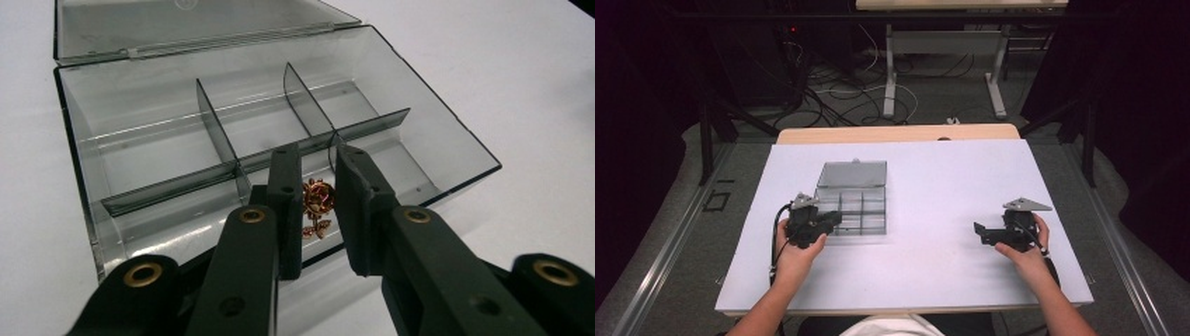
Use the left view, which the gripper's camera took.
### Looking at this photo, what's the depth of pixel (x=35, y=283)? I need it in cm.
12.5cm

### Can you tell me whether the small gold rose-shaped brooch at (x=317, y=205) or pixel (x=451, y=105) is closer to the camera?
the small gold rose-shaped brooch at (x=317, y=205)

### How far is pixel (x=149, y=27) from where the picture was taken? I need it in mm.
212mm

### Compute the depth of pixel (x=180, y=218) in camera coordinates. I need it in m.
0.149m

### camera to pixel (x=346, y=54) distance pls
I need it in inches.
8.3in

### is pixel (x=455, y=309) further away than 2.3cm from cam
yes

